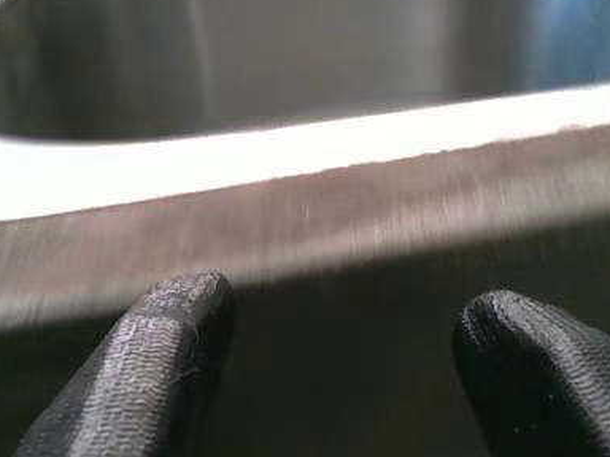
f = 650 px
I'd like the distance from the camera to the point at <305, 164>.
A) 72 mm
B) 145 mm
B) 145 mm

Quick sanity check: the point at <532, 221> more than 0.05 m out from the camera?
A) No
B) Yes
B) Yes

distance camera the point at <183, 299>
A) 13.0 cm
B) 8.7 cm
B) 8.7 cm

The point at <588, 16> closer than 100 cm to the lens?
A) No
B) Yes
B) Yes

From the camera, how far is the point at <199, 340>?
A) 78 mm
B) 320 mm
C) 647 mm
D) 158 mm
A) 78 mm

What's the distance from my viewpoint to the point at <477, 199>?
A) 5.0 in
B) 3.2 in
A) 5.0 in

